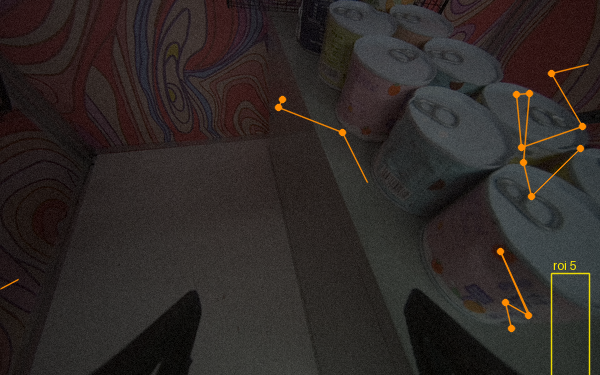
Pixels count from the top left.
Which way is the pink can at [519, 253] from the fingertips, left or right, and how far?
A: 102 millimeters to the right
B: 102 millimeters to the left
A: 102 millimeters to the right

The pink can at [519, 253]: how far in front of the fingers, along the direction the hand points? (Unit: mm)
10 millimeters

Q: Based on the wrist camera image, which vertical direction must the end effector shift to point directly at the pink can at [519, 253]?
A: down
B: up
B: up

